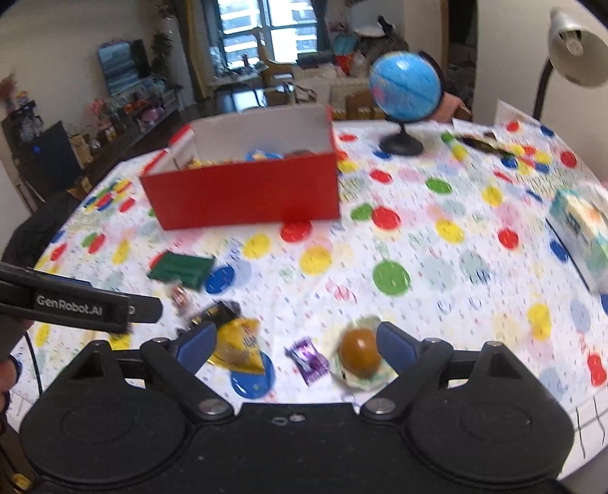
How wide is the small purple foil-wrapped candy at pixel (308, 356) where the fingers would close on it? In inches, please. 1.0 inches
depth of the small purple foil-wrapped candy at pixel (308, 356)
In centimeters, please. 24.9 centimeters
